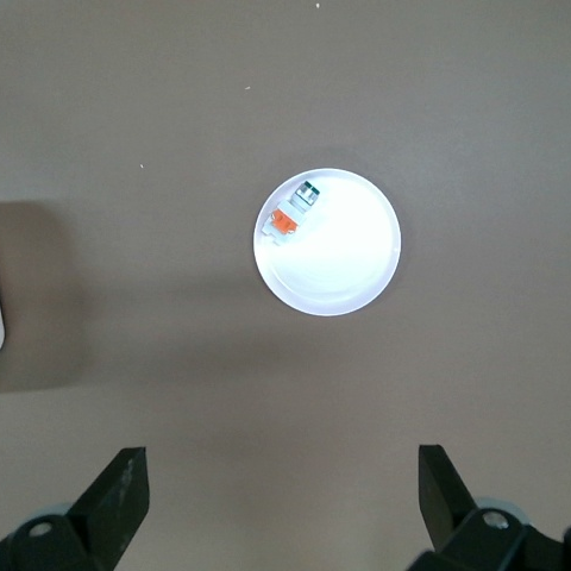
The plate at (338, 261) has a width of 185 mm.
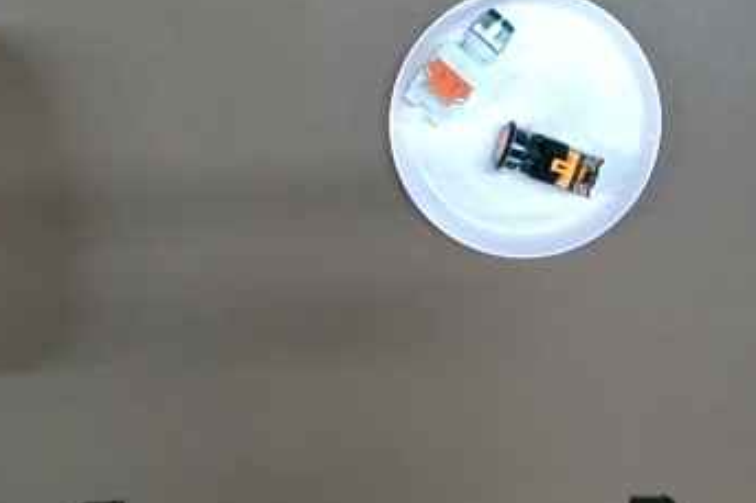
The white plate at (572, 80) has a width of 185 mm.
